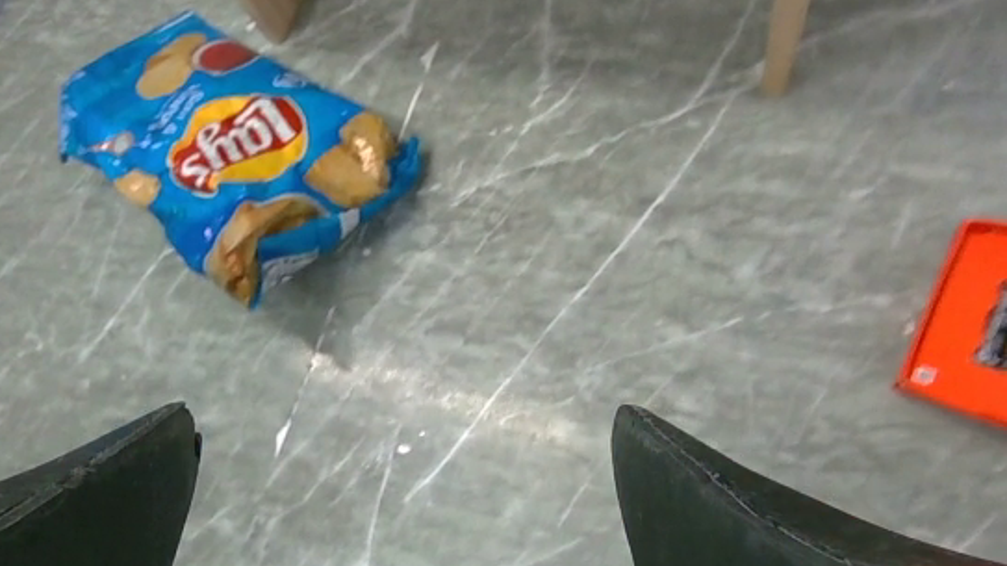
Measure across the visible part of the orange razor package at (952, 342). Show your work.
Actual span ≈ 8.5 cm
Edges: (952, 245), (952, 409)
Apparent span = 409 - 245 = 164 px
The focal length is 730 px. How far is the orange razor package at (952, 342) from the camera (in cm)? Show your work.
Depth = focal length · actual span / apparent span = 730 · 8.5 / 164 = 37.8 cm
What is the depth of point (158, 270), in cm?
56.8
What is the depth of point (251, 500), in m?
0.48
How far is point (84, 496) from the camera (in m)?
0.10
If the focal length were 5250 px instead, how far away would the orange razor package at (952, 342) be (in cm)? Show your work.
Depth = focal length · actual span / apparent span = 5250 · 8.5 / 164 = 272.1 cm
